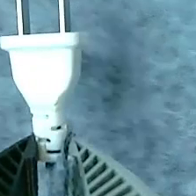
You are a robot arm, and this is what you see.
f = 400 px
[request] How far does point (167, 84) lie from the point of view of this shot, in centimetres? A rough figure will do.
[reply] Somewhere near 13 centimetres.
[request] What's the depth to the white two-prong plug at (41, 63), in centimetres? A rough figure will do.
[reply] Somewhere near 11 centimetres.
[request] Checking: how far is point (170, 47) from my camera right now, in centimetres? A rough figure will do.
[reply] 13 centimetres.
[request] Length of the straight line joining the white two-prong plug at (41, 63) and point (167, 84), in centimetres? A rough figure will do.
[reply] My estimate is 5 centimetres.
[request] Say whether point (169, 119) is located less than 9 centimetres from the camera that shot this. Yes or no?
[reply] no
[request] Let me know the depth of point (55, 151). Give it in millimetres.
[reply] The camera is 120 millimetres from point (55, 151).
